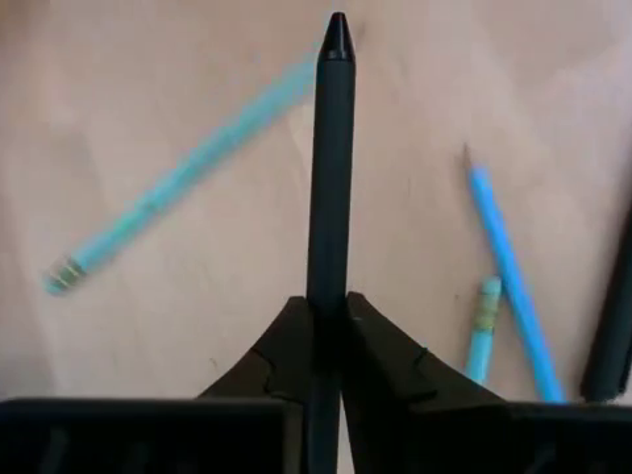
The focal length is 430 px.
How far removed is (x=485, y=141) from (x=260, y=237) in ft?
0.338

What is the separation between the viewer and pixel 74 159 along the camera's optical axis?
0.199 m

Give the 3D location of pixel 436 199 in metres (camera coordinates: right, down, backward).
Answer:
(0.049, -0.016, -0.181)

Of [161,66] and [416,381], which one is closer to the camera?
[416,381]

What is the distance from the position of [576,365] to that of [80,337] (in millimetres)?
205

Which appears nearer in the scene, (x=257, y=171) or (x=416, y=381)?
(x=416, y=381)

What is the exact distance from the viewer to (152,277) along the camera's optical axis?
18.6cm

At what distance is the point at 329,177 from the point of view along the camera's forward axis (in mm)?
96

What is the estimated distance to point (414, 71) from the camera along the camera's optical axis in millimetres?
191

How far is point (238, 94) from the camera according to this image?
7.75 inches

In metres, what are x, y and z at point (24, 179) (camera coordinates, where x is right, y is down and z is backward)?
(-0.145, -0.028, -0.200)

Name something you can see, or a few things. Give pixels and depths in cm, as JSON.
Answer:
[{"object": "black pen", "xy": [331, 157], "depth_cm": 9.6}]

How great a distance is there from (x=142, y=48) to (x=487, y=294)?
0.640ft

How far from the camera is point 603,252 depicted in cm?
17.2

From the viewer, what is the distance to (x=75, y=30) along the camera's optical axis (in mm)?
211

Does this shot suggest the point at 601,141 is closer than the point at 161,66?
Yes

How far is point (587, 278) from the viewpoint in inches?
6.73
